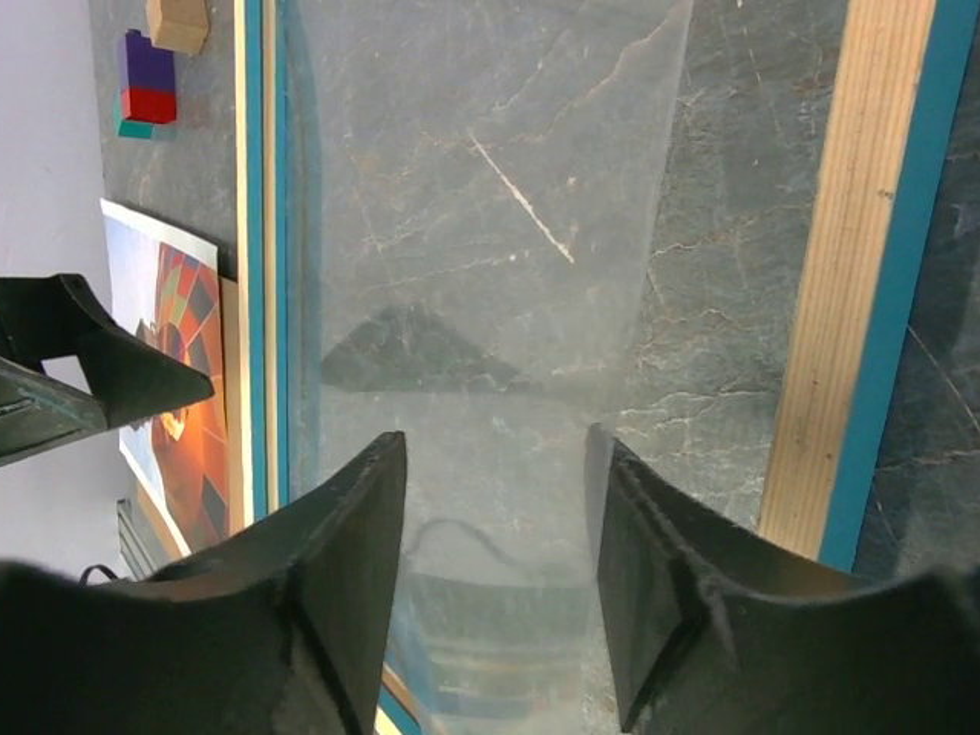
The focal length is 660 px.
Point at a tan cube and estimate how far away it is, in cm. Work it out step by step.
Position in the image: (178, 42)
Opposite edges: (149, 27), (209, 27)
Apparent span = 209 − 149 = 60 px
Real span ≈ 3.8 cm
Distance = focal length × real span ÷ apparent span = 660 × 3.8 ÷ 60 = 41.8 cm
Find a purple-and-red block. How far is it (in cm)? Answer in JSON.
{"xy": [146, 65], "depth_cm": 48.9}
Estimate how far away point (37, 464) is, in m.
0.836
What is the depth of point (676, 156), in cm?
17.1
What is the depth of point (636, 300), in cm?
18.5
